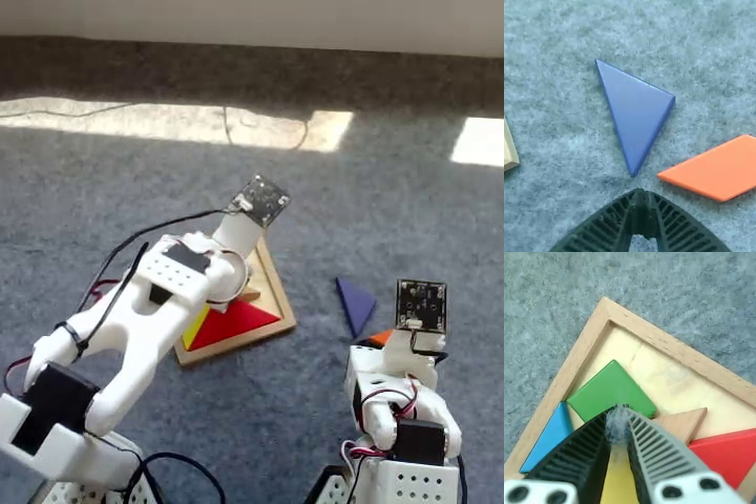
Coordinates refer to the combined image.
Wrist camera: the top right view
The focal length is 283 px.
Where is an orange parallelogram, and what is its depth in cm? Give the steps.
Location: (734, 166)
Opposite edges: (724, 143), (746, 192)
Size in pixels = sqrt((746 - 724)^2 + (192 - 143)^2) = 54 px
Physical size ≈ 2.5 cm
Depth = focal length * physical size / size in pixels = 283 * 2.5 / 54 = 13.1 cm
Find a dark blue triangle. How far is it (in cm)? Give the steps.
Location: (637, 112)
Opposite edges: (613, 118), (675, 99)
Size in pixels = sqrt((675 - 613)^2 + (118 - 99)^2) = 65 px
Physical size ≈ 3.3 cm
Depth = focal length * physical size / size in pixels = 283 * 3.3 / 65 = 14.4 cm
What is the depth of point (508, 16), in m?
0.167
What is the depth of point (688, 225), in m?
0.102
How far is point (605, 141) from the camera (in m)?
0.148
